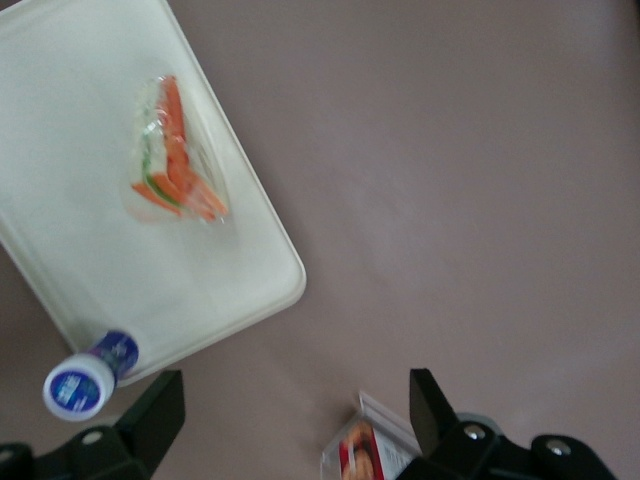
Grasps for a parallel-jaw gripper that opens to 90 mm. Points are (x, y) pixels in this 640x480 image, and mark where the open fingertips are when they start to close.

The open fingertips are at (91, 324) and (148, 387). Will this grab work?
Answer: No

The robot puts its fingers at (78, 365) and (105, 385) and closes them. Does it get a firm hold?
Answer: No

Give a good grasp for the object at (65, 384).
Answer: [[61, 349], [121, 400]]

